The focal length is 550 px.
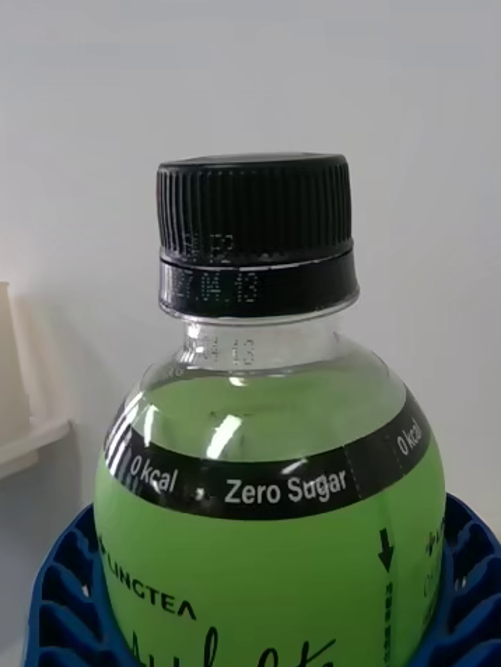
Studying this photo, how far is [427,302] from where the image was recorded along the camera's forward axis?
363 mm

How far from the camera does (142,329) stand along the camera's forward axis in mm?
580

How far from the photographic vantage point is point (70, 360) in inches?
26.29

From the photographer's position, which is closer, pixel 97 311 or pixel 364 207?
pixel 364 207

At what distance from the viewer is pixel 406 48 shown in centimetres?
32.4

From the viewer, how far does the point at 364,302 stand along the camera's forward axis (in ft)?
1.304

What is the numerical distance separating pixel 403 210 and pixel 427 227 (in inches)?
0.79

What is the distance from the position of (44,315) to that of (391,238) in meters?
0.476

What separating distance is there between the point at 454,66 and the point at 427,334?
0.554 feet

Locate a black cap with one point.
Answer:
(258,231)

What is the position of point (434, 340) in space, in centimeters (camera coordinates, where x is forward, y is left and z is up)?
(36.8, -12.5, -0.5)

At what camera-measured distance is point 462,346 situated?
35.5 cm

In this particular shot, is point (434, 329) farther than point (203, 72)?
No

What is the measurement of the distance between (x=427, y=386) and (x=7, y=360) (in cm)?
51.8

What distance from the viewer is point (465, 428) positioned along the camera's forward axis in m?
0.372

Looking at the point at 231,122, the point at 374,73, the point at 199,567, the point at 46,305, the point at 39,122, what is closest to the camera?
the point at 199,567

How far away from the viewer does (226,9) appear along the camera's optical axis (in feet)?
1.325

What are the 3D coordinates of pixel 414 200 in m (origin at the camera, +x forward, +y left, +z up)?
(0.349, -0.107, 0.086)
